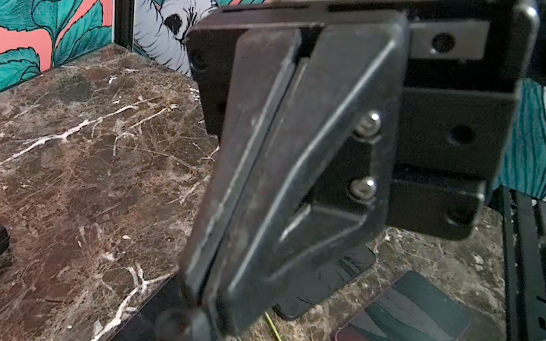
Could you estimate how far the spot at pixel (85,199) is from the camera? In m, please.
0.429 m.
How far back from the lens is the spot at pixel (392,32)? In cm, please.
10.8 cm.
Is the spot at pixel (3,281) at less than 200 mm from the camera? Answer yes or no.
No.
